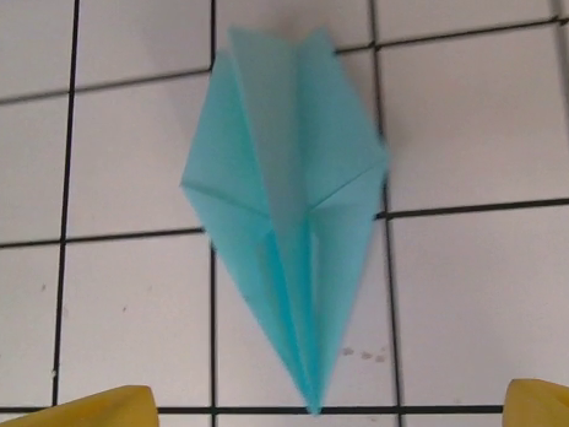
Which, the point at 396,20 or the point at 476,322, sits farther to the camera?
the point at 396,20

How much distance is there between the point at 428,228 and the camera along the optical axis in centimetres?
25.1

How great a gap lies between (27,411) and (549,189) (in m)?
0.320

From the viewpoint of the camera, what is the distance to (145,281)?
288 millimetres

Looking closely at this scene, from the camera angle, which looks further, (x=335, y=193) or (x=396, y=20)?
(x=396, y=20)

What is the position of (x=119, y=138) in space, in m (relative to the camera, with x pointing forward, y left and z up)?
(0.312, 0.103, 0.047)

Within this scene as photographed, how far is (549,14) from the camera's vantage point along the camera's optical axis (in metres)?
0.257

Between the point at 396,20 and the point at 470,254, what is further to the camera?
the point at 396,20

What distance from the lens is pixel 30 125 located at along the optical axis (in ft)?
1.092

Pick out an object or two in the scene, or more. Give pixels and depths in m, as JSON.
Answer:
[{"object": "paper plane", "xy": [288, 214], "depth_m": 0.246}]

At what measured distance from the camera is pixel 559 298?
227 millimetres

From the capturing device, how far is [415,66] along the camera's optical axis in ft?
0.888

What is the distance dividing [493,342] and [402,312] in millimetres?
47

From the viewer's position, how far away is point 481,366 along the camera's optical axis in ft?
0.755

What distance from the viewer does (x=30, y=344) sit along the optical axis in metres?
0.299

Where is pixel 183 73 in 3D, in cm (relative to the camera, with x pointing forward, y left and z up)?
(31.0, 6.3, 8.7)

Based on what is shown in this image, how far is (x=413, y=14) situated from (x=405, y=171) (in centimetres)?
9.4

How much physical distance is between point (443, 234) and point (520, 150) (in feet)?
0.197
